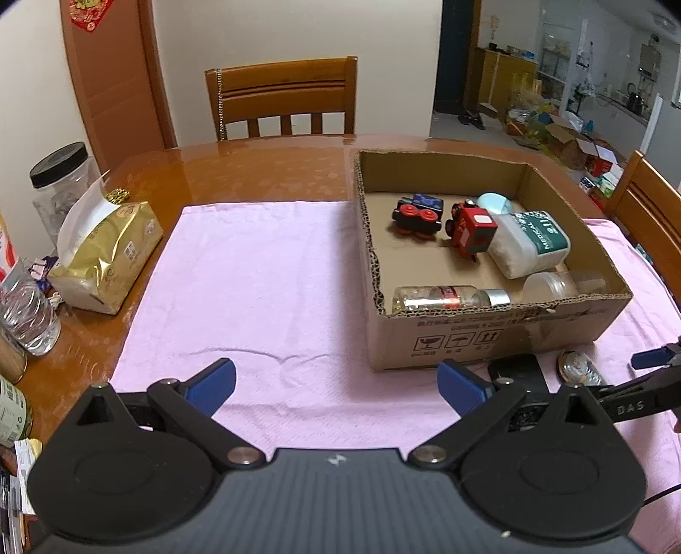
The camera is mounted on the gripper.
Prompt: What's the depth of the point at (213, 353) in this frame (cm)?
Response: ~25.7 centimetres

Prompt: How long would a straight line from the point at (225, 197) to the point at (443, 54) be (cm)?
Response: ~372.7 centimetres

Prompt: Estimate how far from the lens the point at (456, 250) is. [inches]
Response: ~12.7 inches

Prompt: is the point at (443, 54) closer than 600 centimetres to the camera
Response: Yep

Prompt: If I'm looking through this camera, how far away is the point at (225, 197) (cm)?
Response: ~42.2 centimetres

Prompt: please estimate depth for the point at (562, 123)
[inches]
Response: ~91.0 inches

